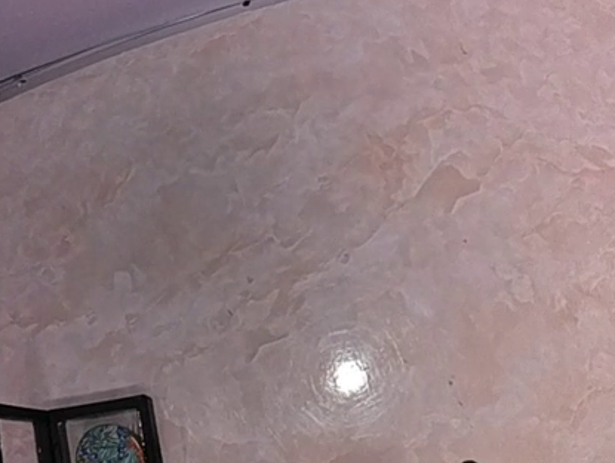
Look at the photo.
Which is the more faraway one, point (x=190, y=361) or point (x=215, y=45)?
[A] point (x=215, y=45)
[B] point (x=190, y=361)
A

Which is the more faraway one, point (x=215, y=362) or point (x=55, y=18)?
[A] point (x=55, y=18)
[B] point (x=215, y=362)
A

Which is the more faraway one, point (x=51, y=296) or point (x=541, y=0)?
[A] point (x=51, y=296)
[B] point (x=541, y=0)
B

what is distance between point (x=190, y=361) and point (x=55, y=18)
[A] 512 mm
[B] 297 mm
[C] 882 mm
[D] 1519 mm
B

